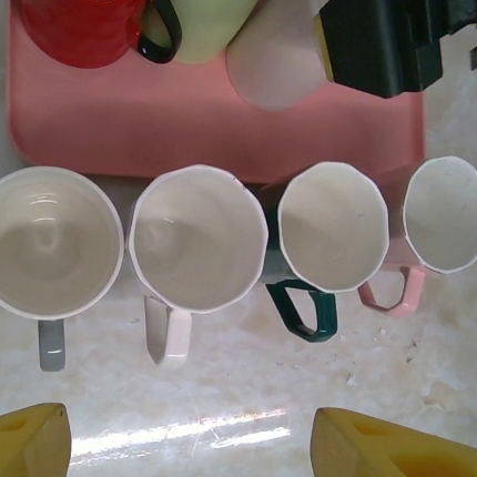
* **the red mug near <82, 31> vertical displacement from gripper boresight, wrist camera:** Up 8.7 centimeters.
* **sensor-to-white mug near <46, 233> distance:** 32.0 centimeters.
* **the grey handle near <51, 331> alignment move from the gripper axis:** Left 7.8 centimeters, down 6.7 centimeters.
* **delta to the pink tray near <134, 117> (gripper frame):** Left 4.5 centimeters, up 2.8 centimeters, forward 29.4 centimeters.
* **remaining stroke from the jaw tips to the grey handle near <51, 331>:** 13.4 centimeters.
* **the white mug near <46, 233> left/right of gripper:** Left.
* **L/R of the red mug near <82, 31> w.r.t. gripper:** Left.
